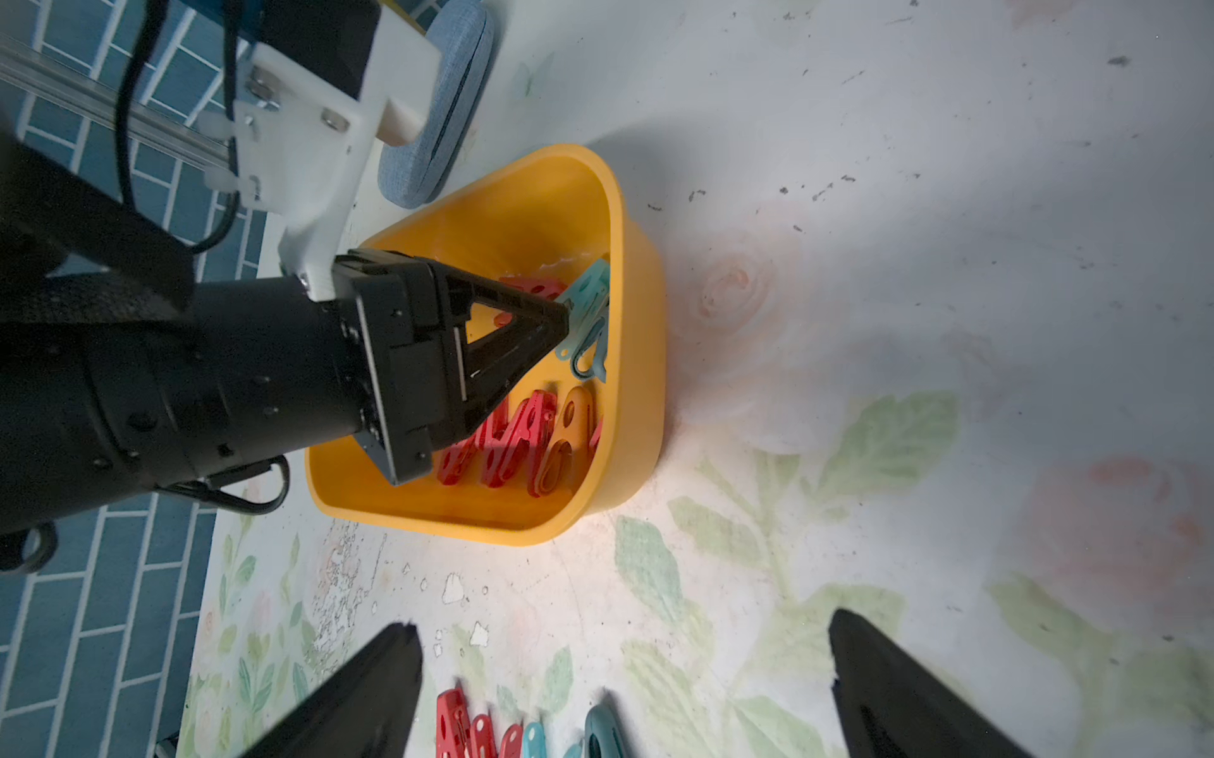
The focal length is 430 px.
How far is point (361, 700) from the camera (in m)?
0.079
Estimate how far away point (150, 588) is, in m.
0.531
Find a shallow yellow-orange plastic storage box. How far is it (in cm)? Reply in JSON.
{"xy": [537, 219], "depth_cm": 24.0}
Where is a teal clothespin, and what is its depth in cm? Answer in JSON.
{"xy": [583, 295], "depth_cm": 21.6}
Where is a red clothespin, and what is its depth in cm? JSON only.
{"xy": [525, 440], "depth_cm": 25.6}
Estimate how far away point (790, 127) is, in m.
0.205
